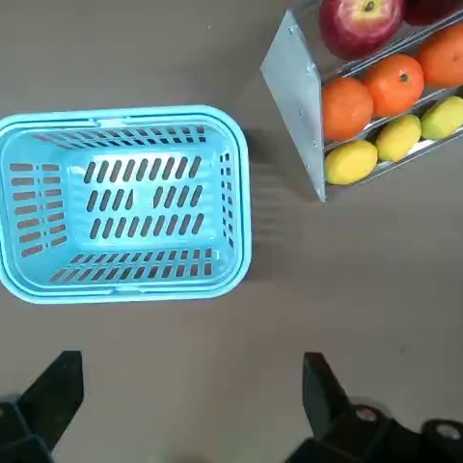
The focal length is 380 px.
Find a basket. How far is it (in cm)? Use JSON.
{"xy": [231, 193], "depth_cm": 48.6}
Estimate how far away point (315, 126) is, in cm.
46.3
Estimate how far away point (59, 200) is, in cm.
59.8
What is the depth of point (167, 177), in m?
0.621
